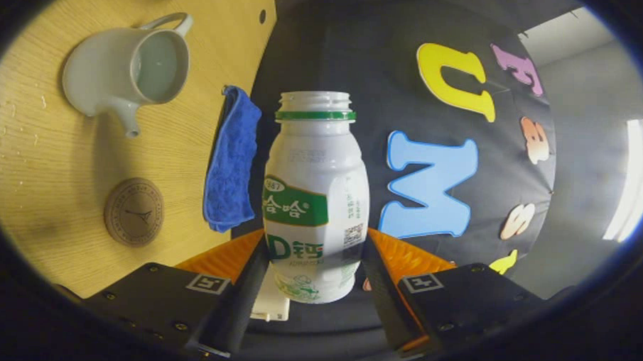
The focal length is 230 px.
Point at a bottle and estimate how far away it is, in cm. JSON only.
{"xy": [317, 182], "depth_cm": 10.3}
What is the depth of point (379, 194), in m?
0.531
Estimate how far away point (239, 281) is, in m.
0.086
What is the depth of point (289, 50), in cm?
60.9
